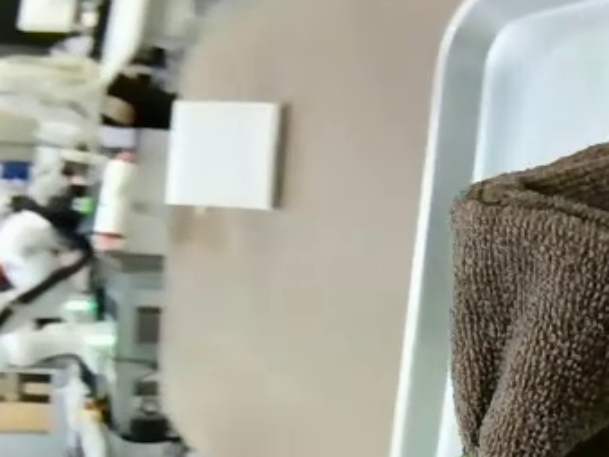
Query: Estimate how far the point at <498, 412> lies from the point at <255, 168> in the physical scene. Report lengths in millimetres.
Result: 542mm
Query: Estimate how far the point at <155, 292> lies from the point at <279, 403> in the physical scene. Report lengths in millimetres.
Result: 1917mm
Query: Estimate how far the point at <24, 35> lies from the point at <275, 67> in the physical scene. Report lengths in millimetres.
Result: 5360mm
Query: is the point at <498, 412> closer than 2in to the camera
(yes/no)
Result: no
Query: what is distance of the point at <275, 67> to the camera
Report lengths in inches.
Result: 26.8in
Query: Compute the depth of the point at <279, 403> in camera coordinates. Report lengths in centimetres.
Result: 61.2cm
